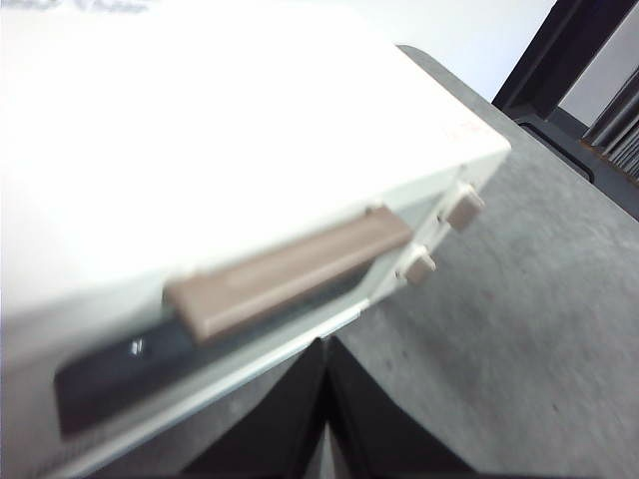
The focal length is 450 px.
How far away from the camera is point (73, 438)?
0.765 feet

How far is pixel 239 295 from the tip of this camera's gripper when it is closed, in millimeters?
75

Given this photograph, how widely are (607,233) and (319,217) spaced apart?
71.3 cm

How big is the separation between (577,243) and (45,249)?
2.391 ft

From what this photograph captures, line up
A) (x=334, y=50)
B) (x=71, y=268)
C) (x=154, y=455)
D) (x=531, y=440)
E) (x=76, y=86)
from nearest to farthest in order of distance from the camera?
1. (x=71, y=268)
2. (x=76, y=86)
3. (x=154, y=455)
4. (x=334, y=50)
5. (x=531, y=440)

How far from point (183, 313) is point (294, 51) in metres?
0.222

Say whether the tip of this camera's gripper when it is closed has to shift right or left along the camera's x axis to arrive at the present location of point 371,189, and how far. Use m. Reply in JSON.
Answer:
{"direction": "right", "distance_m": 0.024}

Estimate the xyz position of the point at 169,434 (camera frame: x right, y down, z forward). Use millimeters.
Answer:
(-112, 138, 323)

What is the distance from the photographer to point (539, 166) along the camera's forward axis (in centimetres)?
85.1

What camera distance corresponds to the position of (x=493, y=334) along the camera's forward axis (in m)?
0.503

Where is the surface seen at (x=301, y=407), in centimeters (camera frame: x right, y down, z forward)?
(-0.5, 3.1, 8.5)

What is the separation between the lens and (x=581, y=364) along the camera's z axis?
1.708 ft

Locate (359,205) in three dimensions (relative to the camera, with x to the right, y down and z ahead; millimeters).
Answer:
(18, -19, 245)

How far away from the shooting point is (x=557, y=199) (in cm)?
78.5

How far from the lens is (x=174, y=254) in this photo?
0.572ft

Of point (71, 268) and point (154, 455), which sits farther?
point (154, 455)

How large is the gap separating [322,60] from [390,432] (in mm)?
305

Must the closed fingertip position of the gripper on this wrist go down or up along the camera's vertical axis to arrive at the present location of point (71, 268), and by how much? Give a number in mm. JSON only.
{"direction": "up", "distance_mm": 20}

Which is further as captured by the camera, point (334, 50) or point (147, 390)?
point (334, 50)

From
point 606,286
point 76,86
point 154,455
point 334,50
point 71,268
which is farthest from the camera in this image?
point 606,286

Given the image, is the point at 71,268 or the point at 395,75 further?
the point at 395,75

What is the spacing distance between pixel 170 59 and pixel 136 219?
129 mm

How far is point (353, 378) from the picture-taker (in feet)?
0.307

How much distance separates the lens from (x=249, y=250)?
0.658ft

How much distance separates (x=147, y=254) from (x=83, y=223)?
26 mm

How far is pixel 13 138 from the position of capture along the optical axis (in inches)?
7.26

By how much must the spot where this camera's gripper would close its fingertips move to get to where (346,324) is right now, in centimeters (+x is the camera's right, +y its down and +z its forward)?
(1.9, 5.3, 31.9)
